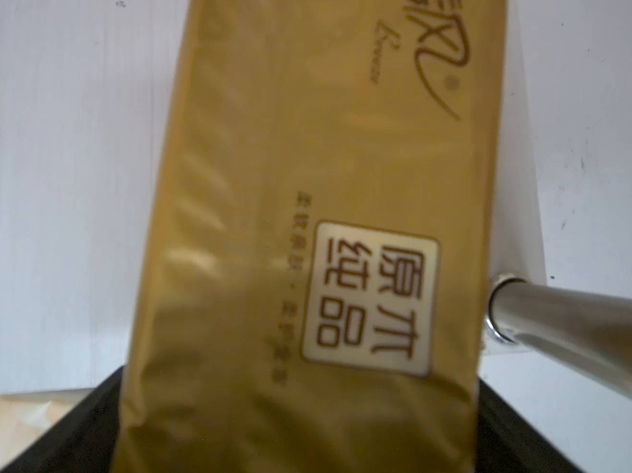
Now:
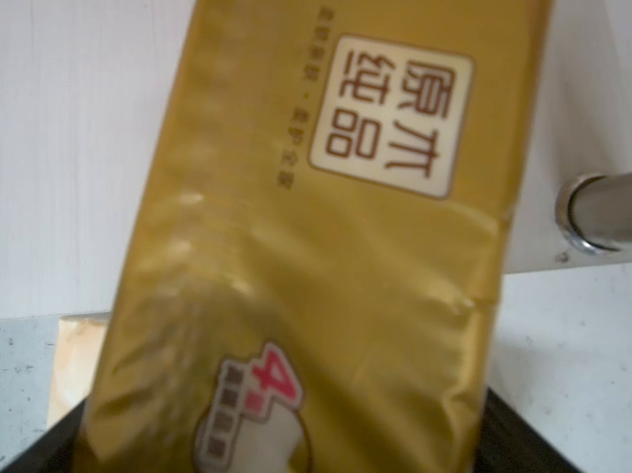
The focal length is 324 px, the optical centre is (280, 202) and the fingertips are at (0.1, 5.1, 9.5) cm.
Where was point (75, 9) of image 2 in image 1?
[5, 28]
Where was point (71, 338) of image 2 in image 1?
out of view
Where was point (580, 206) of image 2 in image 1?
[498, 303]
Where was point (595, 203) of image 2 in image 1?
[510, 305]
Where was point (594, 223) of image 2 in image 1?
[507, 321]
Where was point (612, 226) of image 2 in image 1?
[519, 329]
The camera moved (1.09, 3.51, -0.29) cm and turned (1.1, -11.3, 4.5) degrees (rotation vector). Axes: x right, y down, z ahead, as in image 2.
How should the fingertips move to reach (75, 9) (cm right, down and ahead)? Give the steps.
Same point in image 1: (5, 28)
Lens distortion: small
With the camera's turn undone = (5, 28) rotated by (-1.1, 11.3, -4.5) degrees = (92, 75)
Parallax in y = 75 - 9 = 66 px
Pixels from centre = 75 - 202 = -127 px
Depth = (focal length * move down - pixels from centre * move ahead) / parallax = (324 * 3.51 - (-127) * (-0.29)) / 66 = (1137.24 - 36.83) / 66 = 1100.41 / 66 = 16.7 cm
Right of the camera: about -10.6 cm
Down from the camera: about -9.3 cm
From the fingertips = (right, down, depth) - fingertips = (-10.6, -9.3, 16.7) - (0.1, 5.1, 9.5) = (-10.7, -14.4, 7.2) cm
Between the fingers? no
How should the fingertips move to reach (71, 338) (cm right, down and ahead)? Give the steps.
Same point in image 1: out of view, so can't triangulate
Estimated depth: about 16.1 cm
Right of the camera: about -10.4 cm
Down from the camera: about 6.3 cm
From the fingertips = (right, down, depth) - fingertips = (-10.4, 6.3, 16.1) - (0.1, 5.1, 9.5) = (-10.5, 1.2, 6.6) cm
Between the fingers? no
